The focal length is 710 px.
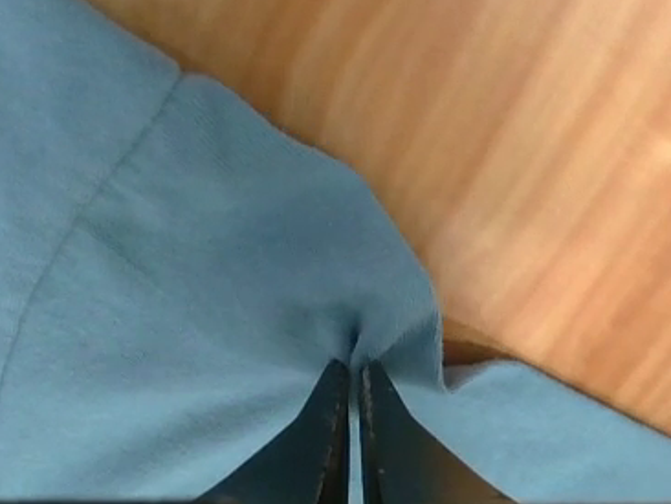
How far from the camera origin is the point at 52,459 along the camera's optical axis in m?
0.17

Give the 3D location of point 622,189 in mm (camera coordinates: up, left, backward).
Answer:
(11, -52, -128)

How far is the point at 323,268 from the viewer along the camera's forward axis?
134 millimetres

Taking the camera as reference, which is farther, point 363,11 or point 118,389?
point 118,389

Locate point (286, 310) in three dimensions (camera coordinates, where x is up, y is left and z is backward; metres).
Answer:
(-0.012, 0.009, -0.140)

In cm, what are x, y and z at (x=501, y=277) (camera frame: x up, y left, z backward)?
(-0.5, -3.3, -14.0)

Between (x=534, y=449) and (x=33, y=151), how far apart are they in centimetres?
12.6

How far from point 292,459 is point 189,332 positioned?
0.184ft

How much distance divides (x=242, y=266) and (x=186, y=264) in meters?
0.01

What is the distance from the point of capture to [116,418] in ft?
0.52

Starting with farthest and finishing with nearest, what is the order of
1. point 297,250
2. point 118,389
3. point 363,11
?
1. point 118,389
2. point 297,250
3. point 363,11

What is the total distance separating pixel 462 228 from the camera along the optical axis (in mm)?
133

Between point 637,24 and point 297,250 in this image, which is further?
point 297,250

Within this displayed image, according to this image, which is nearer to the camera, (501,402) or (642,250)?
(642,250)

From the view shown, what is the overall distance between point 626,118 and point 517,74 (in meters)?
0.02

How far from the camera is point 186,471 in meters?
0.17

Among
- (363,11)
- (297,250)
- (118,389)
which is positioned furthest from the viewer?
(118,389)

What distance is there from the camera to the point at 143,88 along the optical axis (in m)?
0.12

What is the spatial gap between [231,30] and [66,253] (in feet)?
0.18

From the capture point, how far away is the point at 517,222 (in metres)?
0.13

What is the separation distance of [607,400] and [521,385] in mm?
23

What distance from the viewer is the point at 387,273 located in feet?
0.44

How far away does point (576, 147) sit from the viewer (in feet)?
0.40
